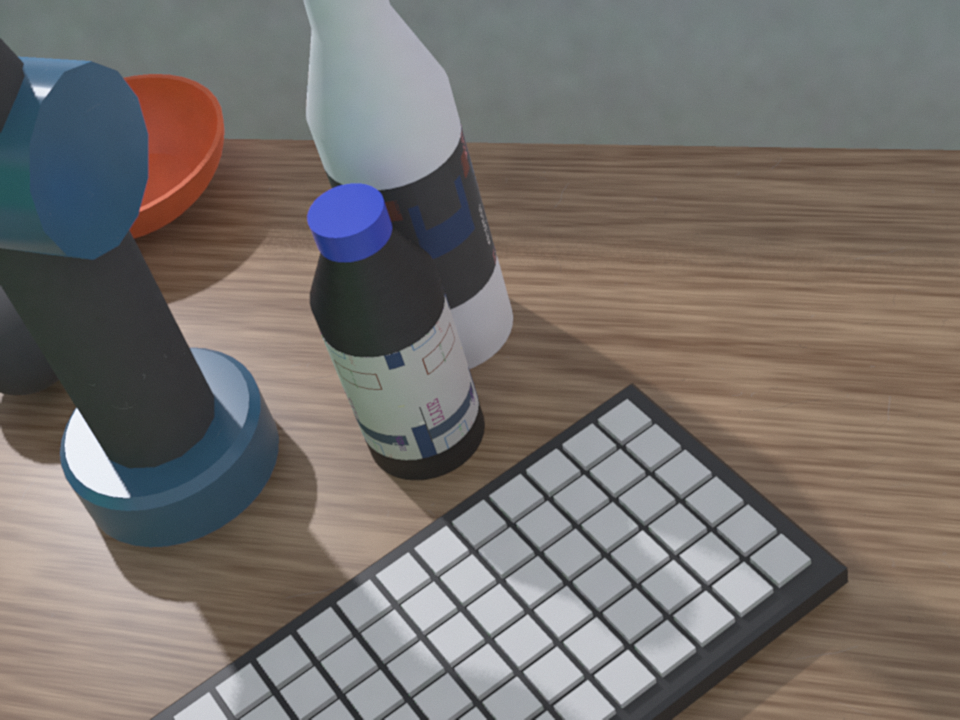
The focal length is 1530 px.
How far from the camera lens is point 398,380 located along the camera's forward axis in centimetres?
61.6

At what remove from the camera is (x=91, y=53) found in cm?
102.7

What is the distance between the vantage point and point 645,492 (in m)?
0.615

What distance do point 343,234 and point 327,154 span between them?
58 millimetres

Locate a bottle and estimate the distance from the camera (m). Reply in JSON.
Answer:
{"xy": [391, 338], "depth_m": 0.599}

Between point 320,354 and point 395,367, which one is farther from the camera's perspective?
point 320,354

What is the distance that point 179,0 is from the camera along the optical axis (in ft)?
3.184

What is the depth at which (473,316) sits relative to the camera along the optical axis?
2.240ft

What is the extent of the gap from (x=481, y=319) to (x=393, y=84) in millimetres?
133

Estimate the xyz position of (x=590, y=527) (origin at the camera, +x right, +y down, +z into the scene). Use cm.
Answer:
(4.4, 6.7, 60.9)

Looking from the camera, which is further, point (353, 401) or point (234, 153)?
point (234, 153)

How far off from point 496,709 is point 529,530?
8.0 centimetres

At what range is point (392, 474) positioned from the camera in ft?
2.194

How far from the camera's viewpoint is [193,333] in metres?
0.756

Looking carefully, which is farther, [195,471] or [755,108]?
[755,108]

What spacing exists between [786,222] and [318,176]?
25.2 cm

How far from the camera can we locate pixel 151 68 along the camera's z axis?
1023mm

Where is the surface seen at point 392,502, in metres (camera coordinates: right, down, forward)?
(-0.038, 0.061, 0.660)
